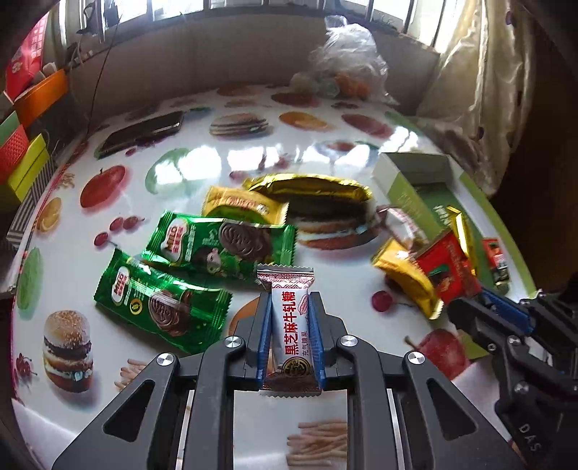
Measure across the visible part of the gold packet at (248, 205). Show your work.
Real span ≈ 7.9 cm
Endpoints: (204, 200), (287, 211)
Span in the image = √((287 − 204)² + (211 − 200)²) = 84 px
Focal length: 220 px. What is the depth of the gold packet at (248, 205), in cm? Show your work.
Depth = focal length × real span / span in the image = 220 × 7.9 / 84 = 20.7 cm
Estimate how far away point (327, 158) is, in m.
0.268
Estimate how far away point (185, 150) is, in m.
0.262
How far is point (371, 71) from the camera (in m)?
0.332
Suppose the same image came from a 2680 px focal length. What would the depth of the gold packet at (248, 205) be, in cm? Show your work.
Depth = focal length × real span / span in the image = 2680 × 7.9 / 84 = 252.0 cm
